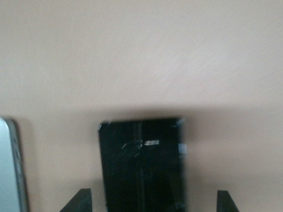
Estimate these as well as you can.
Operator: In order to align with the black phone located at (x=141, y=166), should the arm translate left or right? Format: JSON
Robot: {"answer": "left"}
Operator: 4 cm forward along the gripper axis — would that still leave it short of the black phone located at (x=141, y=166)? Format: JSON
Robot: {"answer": false}
